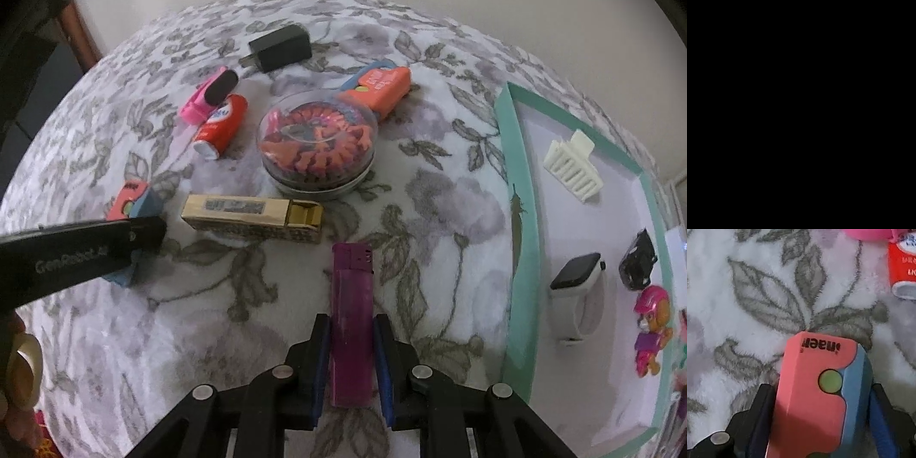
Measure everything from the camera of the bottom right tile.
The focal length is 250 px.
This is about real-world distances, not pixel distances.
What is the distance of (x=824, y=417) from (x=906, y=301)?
0.277 feet

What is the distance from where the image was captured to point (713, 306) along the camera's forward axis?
141 mm

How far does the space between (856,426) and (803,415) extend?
24 mm

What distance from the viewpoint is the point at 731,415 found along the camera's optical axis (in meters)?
0.130

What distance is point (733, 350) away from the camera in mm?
136

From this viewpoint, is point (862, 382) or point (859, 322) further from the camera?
point (859, 322)

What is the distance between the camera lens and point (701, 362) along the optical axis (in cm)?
13.5

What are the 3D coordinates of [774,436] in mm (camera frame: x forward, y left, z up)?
(108, 13, -41)

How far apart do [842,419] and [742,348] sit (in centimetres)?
6.6

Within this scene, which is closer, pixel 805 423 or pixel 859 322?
pixel 805 423

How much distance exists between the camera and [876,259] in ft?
0.476

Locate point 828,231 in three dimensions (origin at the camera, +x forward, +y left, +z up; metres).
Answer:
(0.149, -0.016, 0.071)

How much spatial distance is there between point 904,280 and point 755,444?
0.352 feet

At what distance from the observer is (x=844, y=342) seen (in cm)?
11.3

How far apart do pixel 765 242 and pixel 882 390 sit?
11.0 centimetres

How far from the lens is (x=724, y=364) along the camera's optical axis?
0.443 ft

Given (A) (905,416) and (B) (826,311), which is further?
(B) (826,311)

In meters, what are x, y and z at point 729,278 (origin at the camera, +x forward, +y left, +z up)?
(0.144, 0.043, 0.038)

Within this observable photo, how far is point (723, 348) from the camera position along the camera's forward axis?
137 mm

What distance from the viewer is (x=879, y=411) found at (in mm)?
100

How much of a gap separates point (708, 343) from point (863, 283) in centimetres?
9.6
